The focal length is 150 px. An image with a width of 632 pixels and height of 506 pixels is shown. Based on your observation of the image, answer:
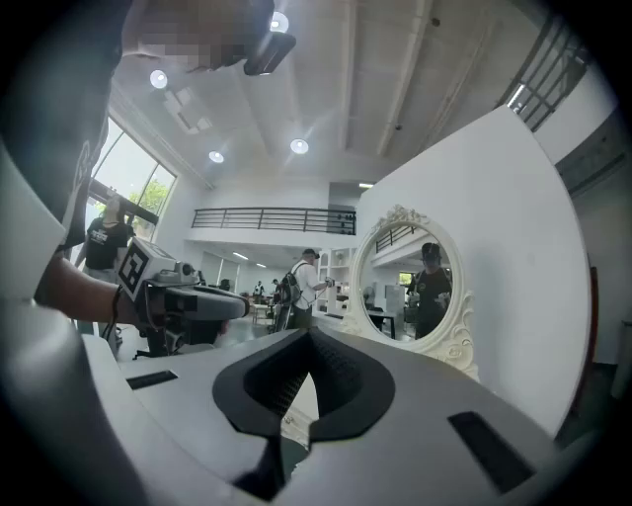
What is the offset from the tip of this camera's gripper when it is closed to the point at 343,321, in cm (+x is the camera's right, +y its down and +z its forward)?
(17.7, 34.5, 72.1)

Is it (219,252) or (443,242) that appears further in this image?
(219,252)

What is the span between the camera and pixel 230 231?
457.5 cm

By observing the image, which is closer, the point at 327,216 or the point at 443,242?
the point at 443,242

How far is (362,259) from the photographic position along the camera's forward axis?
841mm

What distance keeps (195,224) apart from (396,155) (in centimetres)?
773.0

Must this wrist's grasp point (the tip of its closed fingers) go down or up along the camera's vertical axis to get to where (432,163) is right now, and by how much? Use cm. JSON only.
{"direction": "up", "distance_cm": 82.5}

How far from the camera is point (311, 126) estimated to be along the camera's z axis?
11.887 ft

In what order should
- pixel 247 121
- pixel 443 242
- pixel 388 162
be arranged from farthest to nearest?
pixel 388 162 > pixel 247 121 > pixel 443 242

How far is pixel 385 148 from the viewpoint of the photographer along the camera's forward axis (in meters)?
4.139

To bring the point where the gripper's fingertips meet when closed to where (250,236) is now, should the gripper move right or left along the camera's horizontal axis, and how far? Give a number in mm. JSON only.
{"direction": "left", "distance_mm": 2005}

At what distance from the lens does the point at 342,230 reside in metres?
4.577

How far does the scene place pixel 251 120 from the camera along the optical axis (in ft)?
10.629

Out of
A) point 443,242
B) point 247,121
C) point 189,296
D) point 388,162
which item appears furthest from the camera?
point 388,162

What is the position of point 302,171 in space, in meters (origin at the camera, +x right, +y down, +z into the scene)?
(-0.418, -3.014, 5.090)

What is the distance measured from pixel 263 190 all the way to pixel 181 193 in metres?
2.971

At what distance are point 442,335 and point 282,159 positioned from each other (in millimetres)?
5723

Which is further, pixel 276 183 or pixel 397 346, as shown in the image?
pixel 276 183

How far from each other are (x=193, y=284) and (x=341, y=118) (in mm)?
5086

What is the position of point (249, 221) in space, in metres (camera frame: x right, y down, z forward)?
(-2.117, -1.044, 4.639)

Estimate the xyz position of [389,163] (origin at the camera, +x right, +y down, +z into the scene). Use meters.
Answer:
(2.792, -3.340, 4.732)

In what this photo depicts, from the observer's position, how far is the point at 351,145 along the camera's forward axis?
14.052ft

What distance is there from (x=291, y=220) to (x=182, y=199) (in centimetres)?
405.3

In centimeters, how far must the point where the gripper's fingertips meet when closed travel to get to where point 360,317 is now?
75.4

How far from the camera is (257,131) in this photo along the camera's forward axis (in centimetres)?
360.0

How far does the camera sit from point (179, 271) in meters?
0.185

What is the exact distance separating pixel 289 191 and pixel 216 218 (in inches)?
109.14
